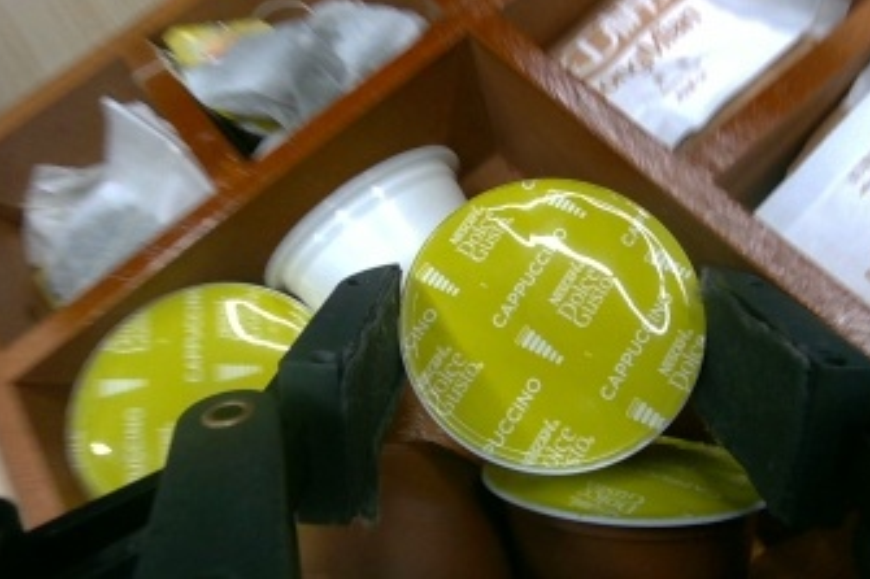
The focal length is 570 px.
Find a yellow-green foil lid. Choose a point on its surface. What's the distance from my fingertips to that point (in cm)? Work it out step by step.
Where the fingertips would meet: pixel (542, 300), depth ≈ 11.2 cm
Yellow-green foil lid: pixel (554, 323), depth ≈ 8.2 cm
Ahead = object depth - fingertip depth = 8.2 - 11.2 = -3.0 cm
Right of the fingertips ≈ -0.1 cm
Down from the fingertips ≈ 0.2 cm
Straight-line distance = √(ahead² + right² + down²) = √((-3.0)² + (-0.1)² + 0.2²) = 3.0 cm
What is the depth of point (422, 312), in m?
0.086
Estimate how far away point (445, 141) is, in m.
0.144
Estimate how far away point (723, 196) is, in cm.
10.1
